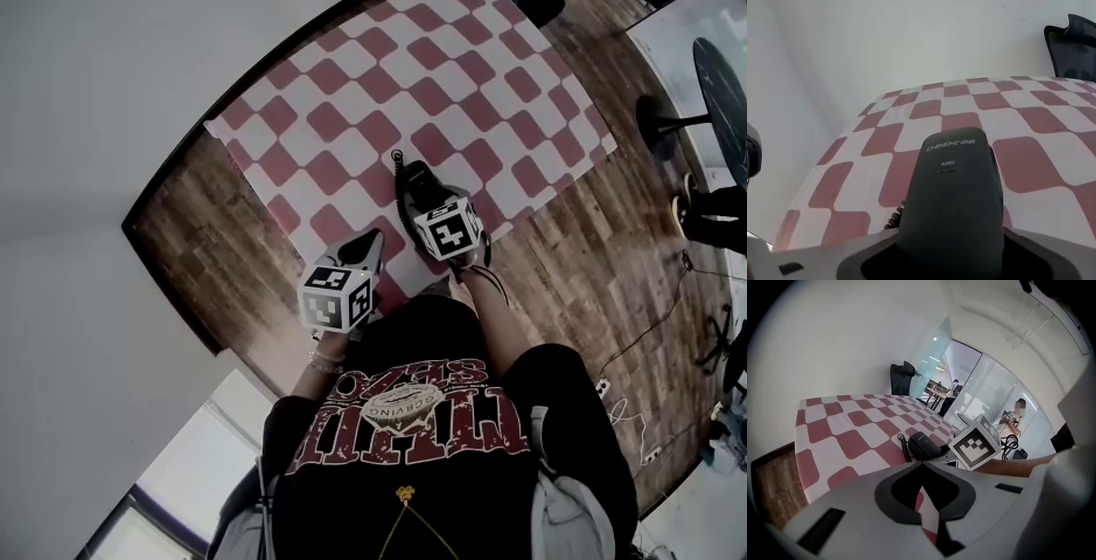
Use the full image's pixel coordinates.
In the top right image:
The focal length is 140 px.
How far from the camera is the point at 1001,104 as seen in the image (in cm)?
24.1

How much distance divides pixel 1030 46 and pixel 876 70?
1.045 m

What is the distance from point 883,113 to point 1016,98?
0.307m

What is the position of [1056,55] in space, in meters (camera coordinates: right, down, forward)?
(0.771, -0.554, 0.546)

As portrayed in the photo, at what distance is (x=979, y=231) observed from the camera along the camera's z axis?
0.064 meters

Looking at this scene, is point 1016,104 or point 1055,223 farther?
point 1016,104

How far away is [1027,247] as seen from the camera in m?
0.052

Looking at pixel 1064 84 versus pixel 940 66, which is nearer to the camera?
pixel 1064 84

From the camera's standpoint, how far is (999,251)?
0.179 ft

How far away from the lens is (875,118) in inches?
13.46

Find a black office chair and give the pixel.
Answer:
[1078,42]

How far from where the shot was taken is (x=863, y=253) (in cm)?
6.9

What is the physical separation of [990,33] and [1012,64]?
0.829ft

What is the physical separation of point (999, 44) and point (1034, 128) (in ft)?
2.874

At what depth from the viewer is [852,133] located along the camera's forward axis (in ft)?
1.023

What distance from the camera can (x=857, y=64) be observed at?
93.7cm

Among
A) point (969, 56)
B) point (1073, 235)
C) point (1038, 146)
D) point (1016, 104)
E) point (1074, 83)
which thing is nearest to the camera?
point (1073, 235)

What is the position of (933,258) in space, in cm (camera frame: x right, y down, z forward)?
(0.4, 6.7, 6.4)
